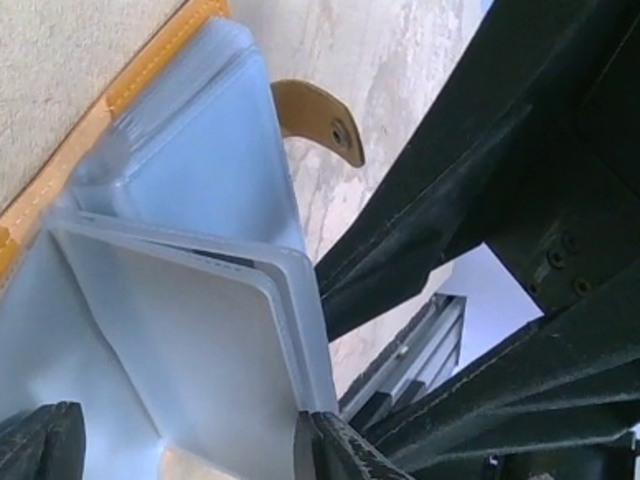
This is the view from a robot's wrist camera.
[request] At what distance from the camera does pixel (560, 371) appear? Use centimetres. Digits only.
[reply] 14
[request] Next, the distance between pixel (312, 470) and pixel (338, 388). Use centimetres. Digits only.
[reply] 26
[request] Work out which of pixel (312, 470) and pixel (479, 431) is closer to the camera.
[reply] pixel (312, 470)
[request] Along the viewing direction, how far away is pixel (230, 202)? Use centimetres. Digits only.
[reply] 18
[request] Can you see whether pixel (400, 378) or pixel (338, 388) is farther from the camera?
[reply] pixel (400, 378)
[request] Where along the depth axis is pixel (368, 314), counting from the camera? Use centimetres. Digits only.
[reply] 19
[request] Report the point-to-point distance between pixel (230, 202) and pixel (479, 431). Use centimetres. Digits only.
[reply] 8
